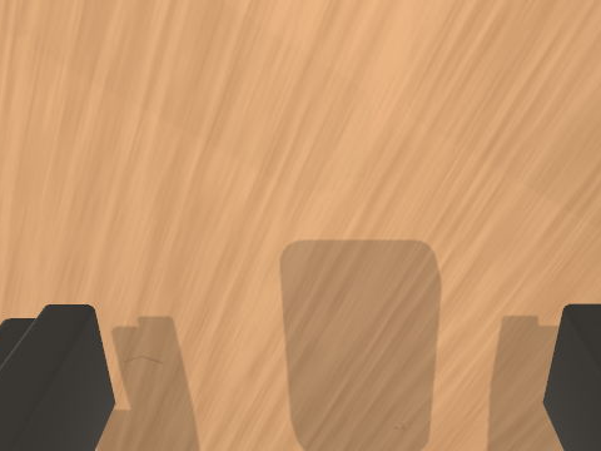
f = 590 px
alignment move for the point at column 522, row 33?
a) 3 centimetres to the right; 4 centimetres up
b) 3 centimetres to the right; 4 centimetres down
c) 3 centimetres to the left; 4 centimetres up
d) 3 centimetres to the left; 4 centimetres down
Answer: a
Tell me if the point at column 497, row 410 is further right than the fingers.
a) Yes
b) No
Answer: a
